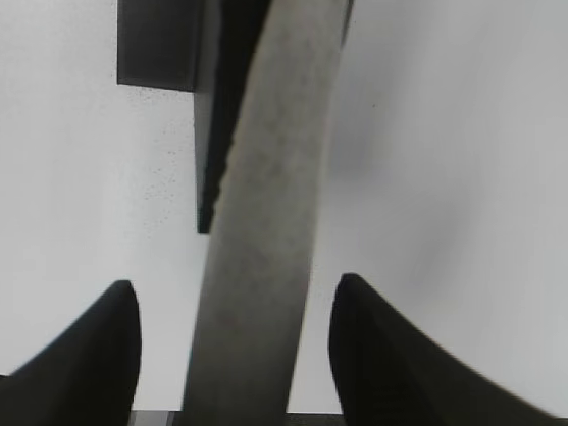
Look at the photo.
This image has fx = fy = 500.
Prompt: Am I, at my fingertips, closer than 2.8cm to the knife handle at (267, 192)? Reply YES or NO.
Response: NO

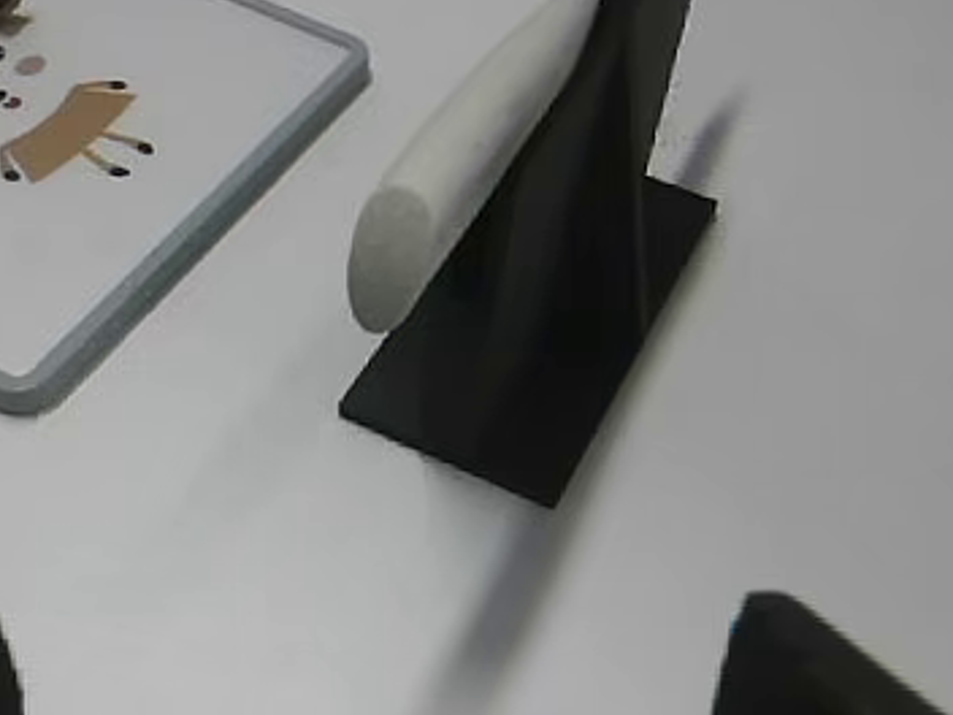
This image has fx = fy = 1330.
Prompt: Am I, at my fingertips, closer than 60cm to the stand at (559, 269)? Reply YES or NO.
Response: YES

